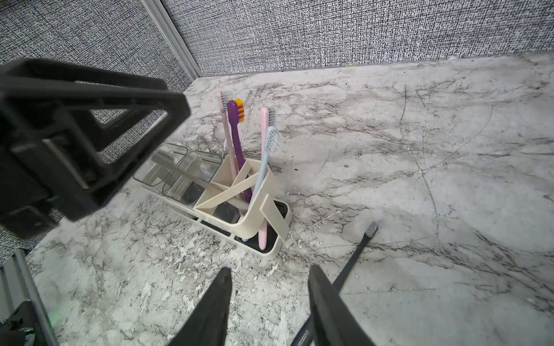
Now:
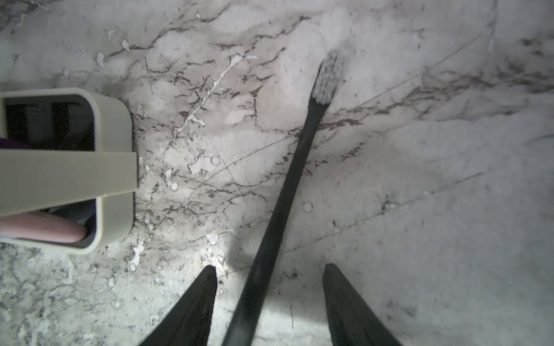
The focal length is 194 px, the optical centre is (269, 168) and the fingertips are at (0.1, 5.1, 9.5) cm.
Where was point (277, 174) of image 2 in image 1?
[345, 257]
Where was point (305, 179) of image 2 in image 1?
[357, 264]
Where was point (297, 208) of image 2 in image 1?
[352, 275]
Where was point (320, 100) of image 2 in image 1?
[367, 235]
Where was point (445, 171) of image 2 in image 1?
[419, 282]
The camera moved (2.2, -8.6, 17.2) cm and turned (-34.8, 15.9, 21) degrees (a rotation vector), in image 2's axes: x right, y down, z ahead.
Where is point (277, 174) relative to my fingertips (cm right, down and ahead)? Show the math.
Match in image 1: (345, 257)
Lens distortion: small, but non-square pixels can throw off triangulation
Depth ≈ 10.0 cm
Right of the camera = (x - centre x) · depth / focal length = (277 - 269) · 10.0 / 194 = 0.4 cm
Down from the camera = (y - centre y) · depth / focal length = (174 - 168) · 10.0 / 194 = 0.3 cm
From the fingertips = (right, down, depth) - fingertips = (0.4, 0.3, 10.0) - (0.1, 5.1, 9.5) = (0.3, -4.8, 0.5) cm
Would closing now pinch that exact spot? no
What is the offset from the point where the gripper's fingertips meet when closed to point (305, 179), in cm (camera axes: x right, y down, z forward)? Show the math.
Match in image 1: (357, 264)
Lens distortion: small, but non-square pixels can throw off triangulation
Depth ≈ 9.7 cm
Right of the camera = (x - centre x) · depth / focal length = (305 - 269) · 9.7 / 194 = 1.8 cm
Down from the camera = (y - centre y) · depth / focal length = (179 - 168) · 9.7 / 194 = 0.5 cm
From the fingertips = (right, down, depth) - fingertips = (1.8, 0.5, 9.7) - (0.1, 5.1, 9.5) = (1.7, -4.6, 0.2) cm
Would closing now pinch that exact spot? no
